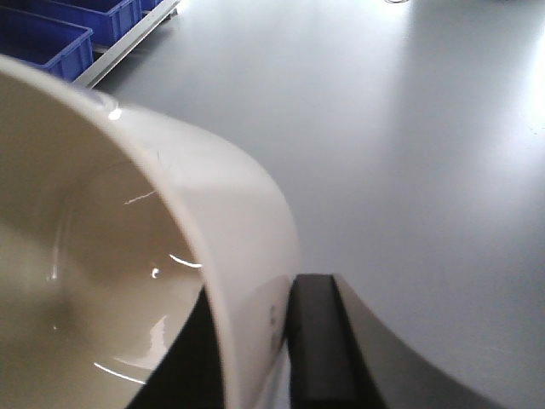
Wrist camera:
How much distance separates the camera from the grey floor located at [409, 170] (centimetres)? Just the number. -> 159
Looking at this photo, what's the depth of the point at [377, 47] (centimetres)? Just the number. -> 227
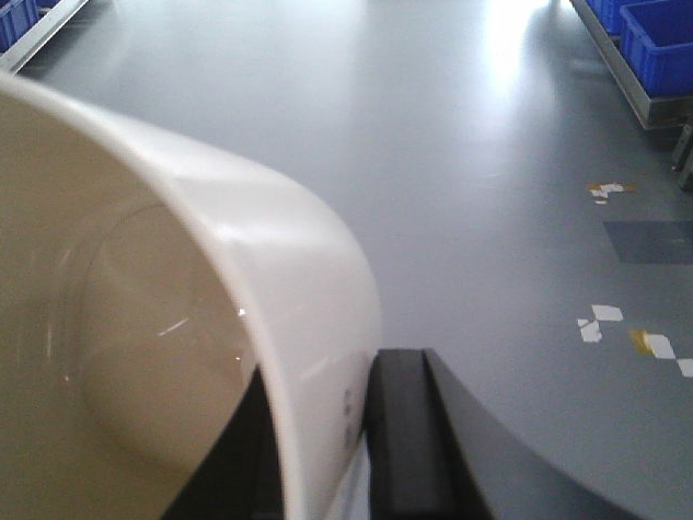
How much distance separates the camera from the point at [128, 84] (centimetres)? Just the number. -> 225
Looking at this photo, what's the depth of the white bin located at [270, 238] (centimetres)? Just the number. -> 9
